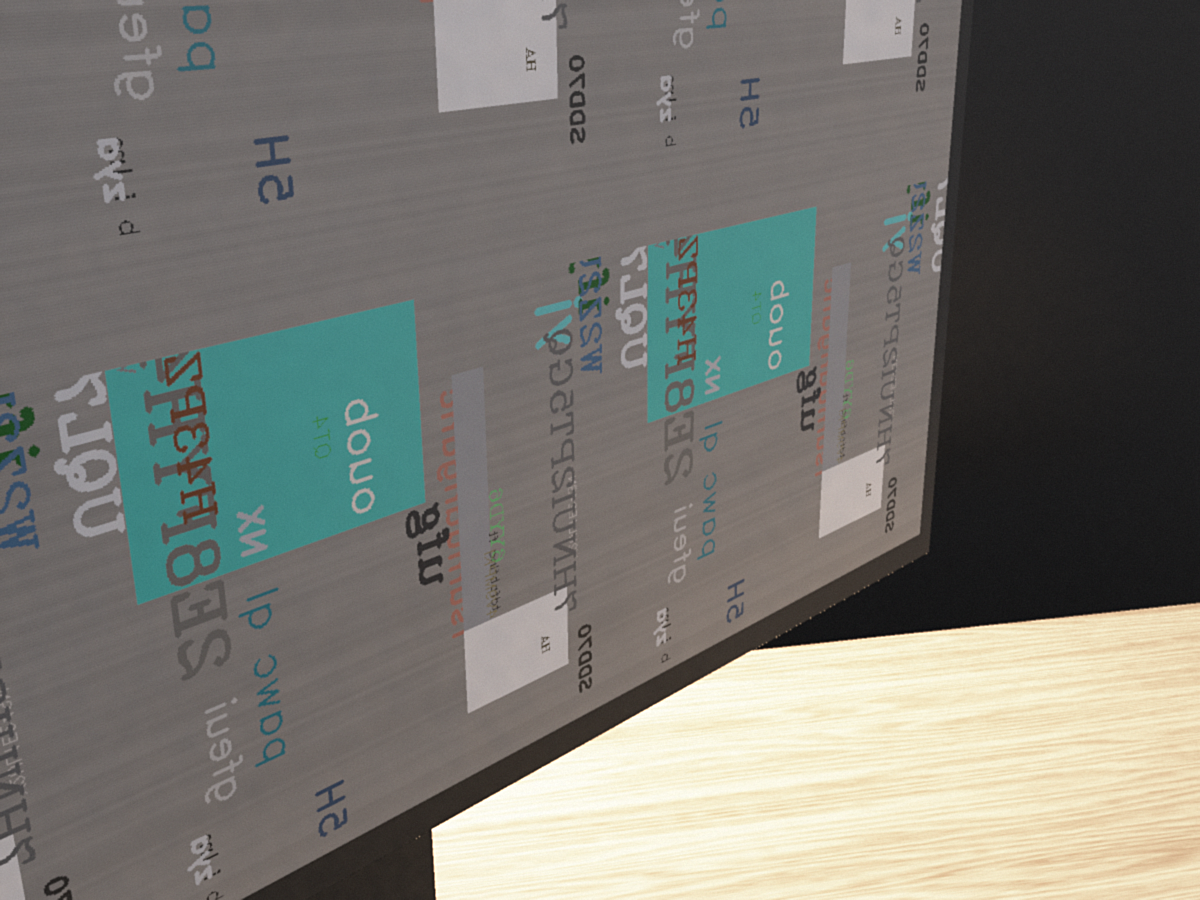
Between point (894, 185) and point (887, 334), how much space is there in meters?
0.054

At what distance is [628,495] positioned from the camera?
1.376 ft

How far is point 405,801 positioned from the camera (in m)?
0.382

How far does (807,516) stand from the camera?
49.4cm

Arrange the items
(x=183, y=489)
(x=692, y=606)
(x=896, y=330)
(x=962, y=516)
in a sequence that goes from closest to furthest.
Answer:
1. (x=183, y=489)
2. (x=692, y=606)
3. (x=896, y=330)
4. (x=962, y=516)

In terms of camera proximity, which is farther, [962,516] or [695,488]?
[962,516]

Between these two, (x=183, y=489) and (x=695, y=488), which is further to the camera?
(x=695, y=488)

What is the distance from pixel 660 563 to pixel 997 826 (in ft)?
0.883

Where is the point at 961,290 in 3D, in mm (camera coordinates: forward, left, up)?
(970, -253, 112)

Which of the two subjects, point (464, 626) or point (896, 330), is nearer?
point (464, 626)

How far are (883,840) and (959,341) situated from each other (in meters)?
0.471

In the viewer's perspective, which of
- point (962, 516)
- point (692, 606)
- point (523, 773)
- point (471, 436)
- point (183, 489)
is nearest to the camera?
point (183, 489)

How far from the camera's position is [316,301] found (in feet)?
1.055

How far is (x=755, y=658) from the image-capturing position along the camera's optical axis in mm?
758

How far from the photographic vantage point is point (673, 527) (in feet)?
1.441

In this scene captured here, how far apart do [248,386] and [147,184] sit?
51 millimetres

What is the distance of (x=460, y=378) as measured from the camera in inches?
14.15

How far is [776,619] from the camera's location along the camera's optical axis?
1.628 feet

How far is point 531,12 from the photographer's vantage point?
34.7 cm

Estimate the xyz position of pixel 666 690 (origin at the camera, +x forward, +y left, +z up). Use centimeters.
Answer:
(45.9, -2.2, -8.0)

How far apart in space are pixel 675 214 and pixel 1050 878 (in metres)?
0.347

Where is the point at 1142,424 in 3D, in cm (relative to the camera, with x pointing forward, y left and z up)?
(103.7, -40.6, 1.9)

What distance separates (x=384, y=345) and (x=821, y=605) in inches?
9.37
